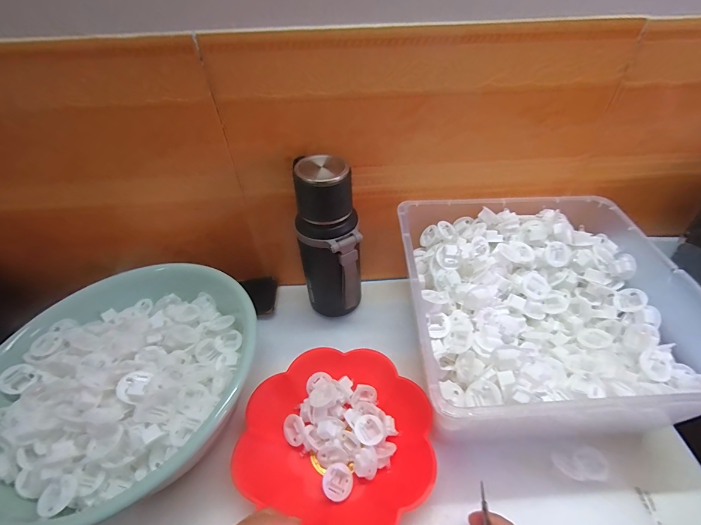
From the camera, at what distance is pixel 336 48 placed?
0.357 meters

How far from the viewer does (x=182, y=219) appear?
51.5 centimetres

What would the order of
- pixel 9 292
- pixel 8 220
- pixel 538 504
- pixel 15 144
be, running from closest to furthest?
1. pixel 538 504
2. pixel 15 144
3. pixel 8 220
4. pixel 9 292

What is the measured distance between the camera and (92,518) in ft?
0.868

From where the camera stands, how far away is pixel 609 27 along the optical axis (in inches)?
13.75

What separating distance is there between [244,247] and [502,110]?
39.8 centimetres

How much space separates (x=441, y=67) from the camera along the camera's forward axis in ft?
1.216

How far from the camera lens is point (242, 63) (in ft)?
1.184

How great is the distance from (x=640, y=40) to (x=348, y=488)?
1.832 feet

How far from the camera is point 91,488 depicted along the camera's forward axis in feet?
1.037

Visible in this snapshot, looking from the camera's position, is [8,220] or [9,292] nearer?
[8,220]

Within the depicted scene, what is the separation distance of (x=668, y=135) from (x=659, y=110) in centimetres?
4.1

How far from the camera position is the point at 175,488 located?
0.349 meters

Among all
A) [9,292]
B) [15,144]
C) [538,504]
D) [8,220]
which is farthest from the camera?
[9,292]

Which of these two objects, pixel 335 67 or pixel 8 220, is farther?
pixel 8 220

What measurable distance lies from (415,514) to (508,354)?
18.6 centimetres

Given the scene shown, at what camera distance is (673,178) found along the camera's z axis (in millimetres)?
450

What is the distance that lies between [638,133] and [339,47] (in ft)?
1.264

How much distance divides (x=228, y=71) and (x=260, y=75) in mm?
32

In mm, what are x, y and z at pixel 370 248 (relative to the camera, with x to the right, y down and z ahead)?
(32, -21, 529)

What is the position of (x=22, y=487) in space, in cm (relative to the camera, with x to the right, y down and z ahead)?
(-30.4, 21.0, 32.1)

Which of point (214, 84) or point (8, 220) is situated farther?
point (8, 220)

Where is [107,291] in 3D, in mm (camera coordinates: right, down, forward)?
(-318, 40, 458)
